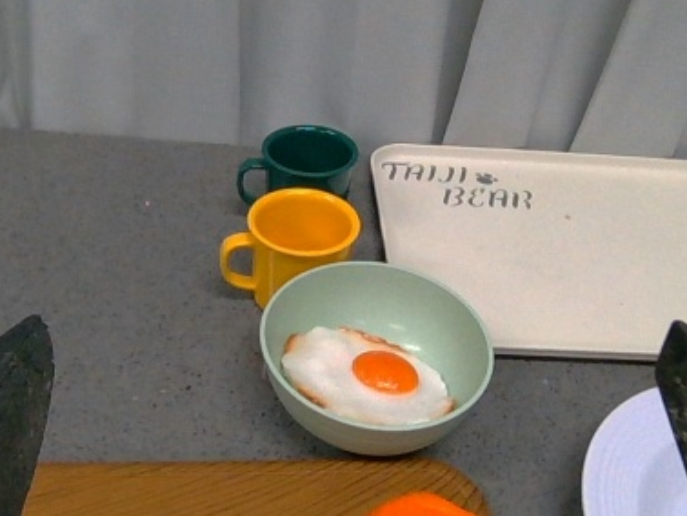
The distance between the camera and point (126, 233) comes out to 22.8 in.
In the depth comparison of point (57, 82) and point (480, 429), the closer one is point (480, 429).
The distance from point (57, 82) to point (480, 429) is 19.6 in.
Point (578, 435) has a depth from the camera of 18.3 in.
